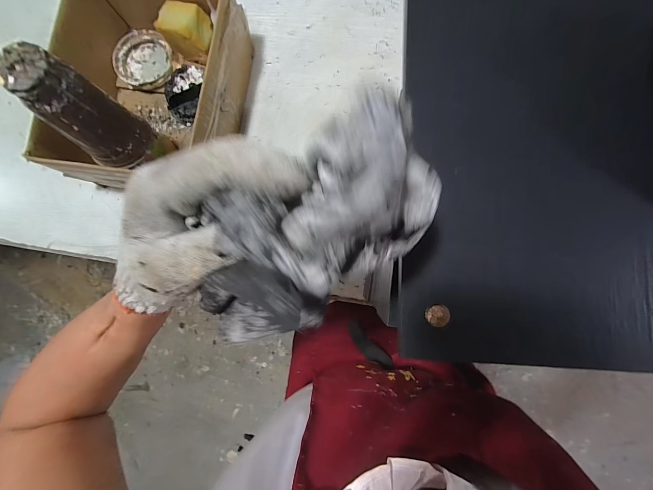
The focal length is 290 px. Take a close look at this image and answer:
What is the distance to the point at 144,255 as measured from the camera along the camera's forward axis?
0.146m

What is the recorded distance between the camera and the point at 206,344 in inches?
53.59

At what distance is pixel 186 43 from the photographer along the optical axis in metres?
0.475

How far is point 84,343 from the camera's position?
0.704 ft

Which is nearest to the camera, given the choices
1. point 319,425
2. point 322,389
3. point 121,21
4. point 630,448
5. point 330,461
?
point 330,461

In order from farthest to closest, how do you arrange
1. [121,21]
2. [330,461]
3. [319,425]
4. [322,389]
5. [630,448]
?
[630,448] > [121,21] > [322,389] > [319,425] > [330,461]

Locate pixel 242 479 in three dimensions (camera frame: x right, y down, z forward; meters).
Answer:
(-0.056, 0.156, 0.192)

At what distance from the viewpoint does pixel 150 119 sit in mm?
535

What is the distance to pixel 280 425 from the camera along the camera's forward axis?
9.13 inches

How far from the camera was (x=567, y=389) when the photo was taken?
1198 mm

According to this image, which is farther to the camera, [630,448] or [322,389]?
[630,448]

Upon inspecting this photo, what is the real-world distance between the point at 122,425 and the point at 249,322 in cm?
173.6

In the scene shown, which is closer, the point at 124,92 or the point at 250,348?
the point at 124,92

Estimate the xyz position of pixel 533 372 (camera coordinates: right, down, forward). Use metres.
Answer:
(0.874, 0.537, 1.214)

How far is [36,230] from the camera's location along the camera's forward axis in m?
0.552

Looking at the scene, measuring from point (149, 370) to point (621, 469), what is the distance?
205.0cm

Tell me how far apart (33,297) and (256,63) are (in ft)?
6.009

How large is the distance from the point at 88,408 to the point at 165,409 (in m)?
1.397

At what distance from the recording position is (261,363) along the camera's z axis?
4.368ft

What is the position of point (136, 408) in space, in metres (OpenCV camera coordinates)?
(-0.896, 0.769, 1.359)

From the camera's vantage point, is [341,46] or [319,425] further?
[341,46]

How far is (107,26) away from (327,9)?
0.394 meters
